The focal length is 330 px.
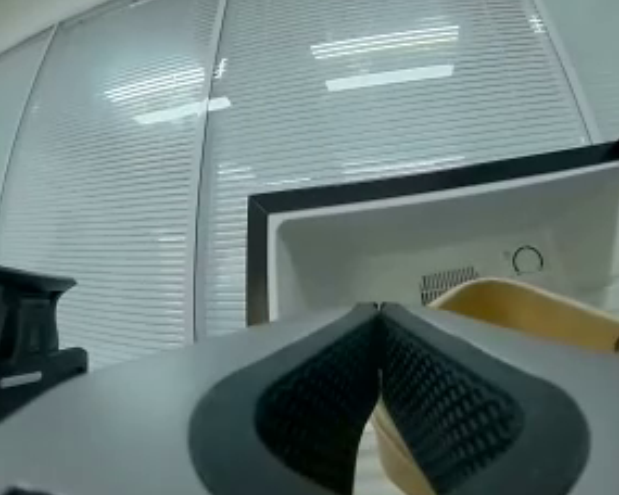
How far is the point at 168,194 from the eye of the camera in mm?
963

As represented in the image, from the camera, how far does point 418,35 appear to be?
0.793 metres

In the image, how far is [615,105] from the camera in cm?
60.3

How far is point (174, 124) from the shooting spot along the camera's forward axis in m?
0.989

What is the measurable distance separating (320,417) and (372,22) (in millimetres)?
1063

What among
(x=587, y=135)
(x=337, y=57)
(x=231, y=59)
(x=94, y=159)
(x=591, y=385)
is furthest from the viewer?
(x=94, y=159)

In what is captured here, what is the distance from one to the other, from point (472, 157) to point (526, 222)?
1.339ft

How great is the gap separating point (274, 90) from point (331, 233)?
0.729 m

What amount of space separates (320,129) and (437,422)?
33.45 inches

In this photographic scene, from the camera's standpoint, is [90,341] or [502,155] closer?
[502,155]

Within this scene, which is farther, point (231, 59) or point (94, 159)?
point (94, 159)

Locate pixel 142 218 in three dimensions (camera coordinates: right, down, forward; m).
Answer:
(-0.506, -0.068, 0.983)

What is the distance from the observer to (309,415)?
0.086 m

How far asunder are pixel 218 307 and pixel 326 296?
0.531 meters

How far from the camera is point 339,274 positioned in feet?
1.615

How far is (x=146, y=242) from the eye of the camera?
96.9cm

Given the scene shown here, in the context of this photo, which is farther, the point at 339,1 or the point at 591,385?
the point at 339,1

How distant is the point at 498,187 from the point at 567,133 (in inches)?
26.28

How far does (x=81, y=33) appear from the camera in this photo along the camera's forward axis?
1.269 m

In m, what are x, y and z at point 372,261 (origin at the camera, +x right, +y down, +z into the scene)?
(0.091, 0.023, 0.488)

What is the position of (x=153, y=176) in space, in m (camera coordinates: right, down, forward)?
(-0.489, -0.195, 0.989)

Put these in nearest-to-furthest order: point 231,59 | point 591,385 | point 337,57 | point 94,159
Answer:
point 591,385, point 337,57, point 231,59, point 94,159

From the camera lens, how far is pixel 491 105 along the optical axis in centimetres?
72.0
